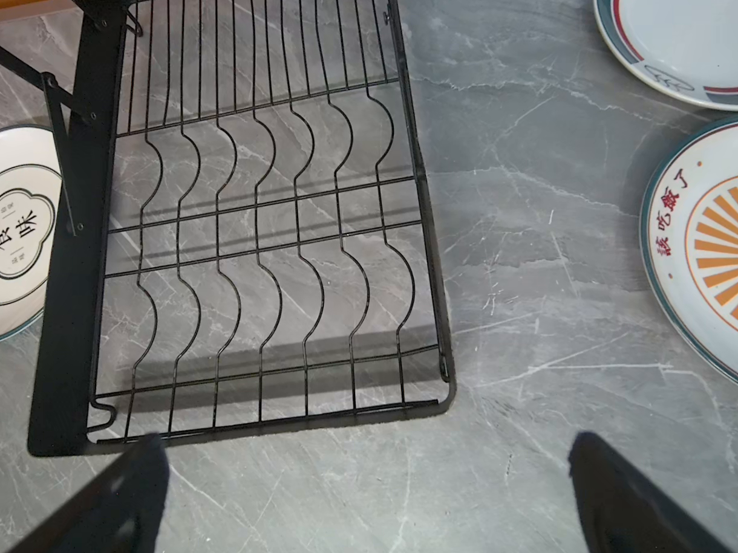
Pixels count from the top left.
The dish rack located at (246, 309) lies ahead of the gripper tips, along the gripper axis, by 21.9 cm.
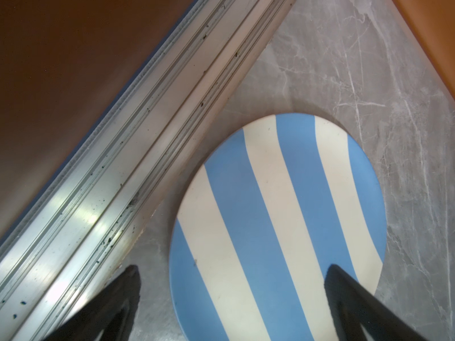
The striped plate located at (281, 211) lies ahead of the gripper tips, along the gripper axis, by 6.2 cm.
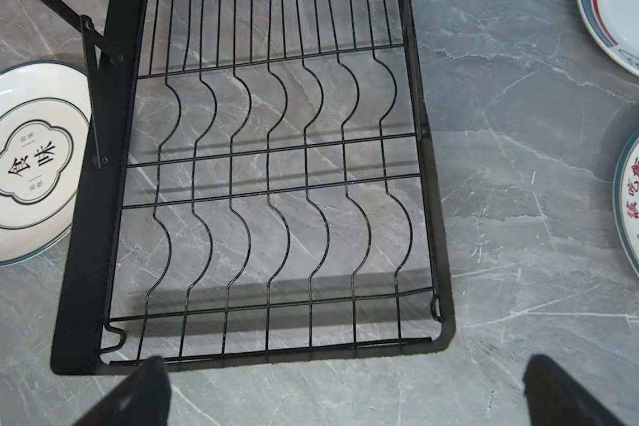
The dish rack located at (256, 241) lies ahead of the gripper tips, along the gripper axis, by 22.0 cm.
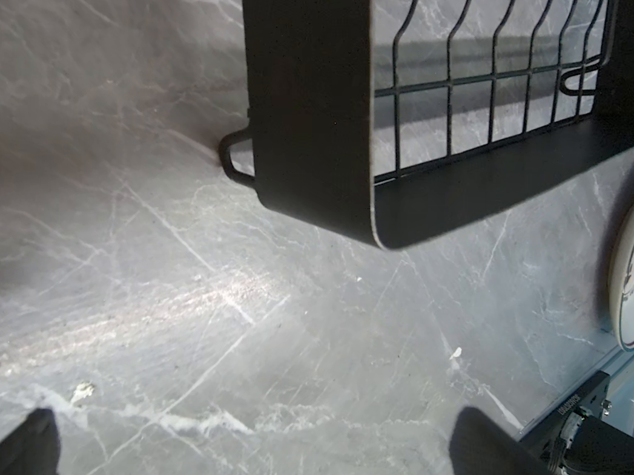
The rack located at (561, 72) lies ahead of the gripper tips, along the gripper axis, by 23.3 cm.
